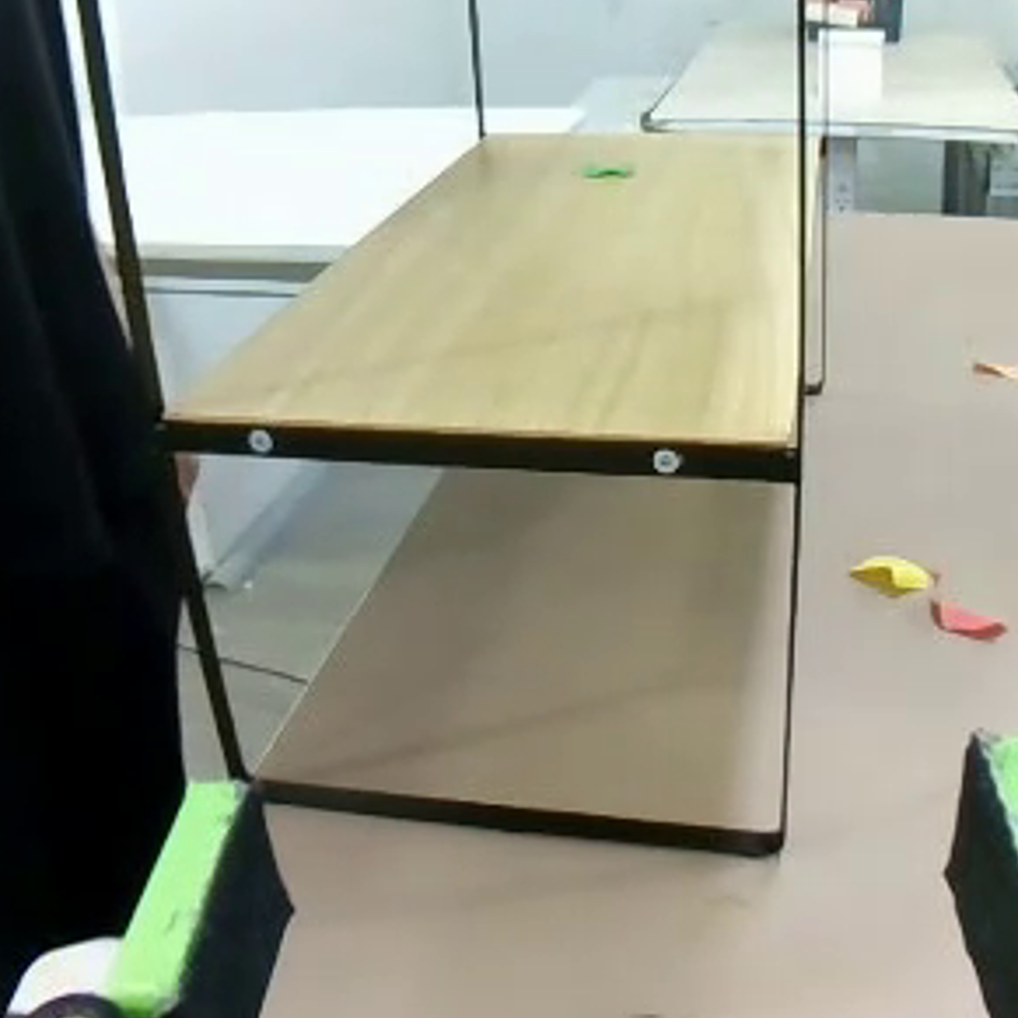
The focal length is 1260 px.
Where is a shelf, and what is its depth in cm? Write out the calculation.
Position in the image: (550, 288)
Opposite edges: (301, 287), (804, 310)
Apparent span = sqrt((804 - 301)^2 + (310 - 287)^2) = 504 px
Real span ≈ 19.4 cm
Depth = focal length * real span / apparent span = 1260 * 19.4 / 504 = 48.5 cm
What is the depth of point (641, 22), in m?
3.430
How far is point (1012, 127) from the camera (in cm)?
179.8
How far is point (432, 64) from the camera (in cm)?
334.8
